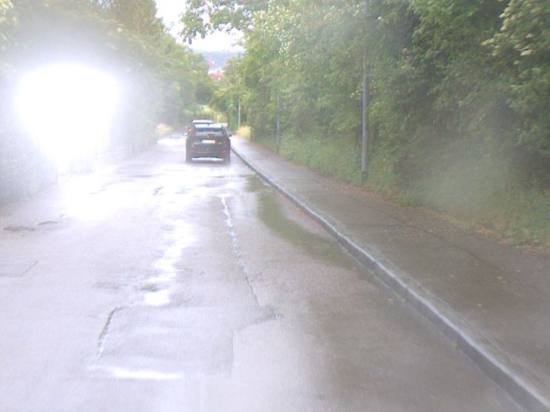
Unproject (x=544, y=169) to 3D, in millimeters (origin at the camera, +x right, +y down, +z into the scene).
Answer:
(3163, -417, 15290)

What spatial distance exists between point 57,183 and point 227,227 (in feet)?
41.8

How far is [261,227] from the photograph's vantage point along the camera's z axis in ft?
59.6

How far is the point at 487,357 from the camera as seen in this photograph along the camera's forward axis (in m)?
8.38

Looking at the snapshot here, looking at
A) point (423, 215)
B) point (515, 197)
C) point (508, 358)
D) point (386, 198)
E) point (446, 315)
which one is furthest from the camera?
point (386, 198)

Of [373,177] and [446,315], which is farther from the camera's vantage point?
[373,177]

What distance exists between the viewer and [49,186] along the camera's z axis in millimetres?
28499

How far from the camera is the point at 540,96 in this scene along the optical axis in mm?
12919

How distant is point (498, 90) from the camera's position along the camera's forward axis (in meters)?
15.4

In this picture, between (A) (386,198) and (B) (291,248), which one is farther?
(A) (386,198)

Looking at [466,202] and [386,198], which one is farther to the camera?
[386,198]

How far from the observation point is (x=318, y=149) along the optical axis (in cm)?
3968

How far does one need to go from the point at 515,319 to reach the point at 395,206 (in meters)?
11.2

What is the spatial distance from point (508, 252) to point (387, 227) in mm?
3353

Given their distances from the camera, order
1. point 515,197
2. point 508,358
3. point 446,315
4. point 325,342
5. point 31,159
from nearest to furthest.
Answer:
point 508,358 → point 325,342 → point 446,315 → point 515,197 → point 31,159

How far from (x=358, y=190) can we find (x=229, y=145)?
24.9m

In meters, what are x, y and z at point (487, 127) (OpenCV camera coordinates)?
(2.62, -0.92, 16.02)

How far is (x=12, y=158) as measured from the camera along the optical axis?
2244 centimetres

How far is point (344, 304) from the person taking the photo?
1049 centimetres

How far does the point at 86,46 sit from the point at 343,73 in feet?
31.7

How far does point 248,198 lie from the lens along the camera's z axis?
25.2 meters

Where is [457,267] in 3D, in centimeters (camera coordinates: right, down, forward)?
(167, 54, 1202)

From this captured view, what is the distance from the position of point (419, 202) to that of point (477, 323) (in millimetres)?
11469
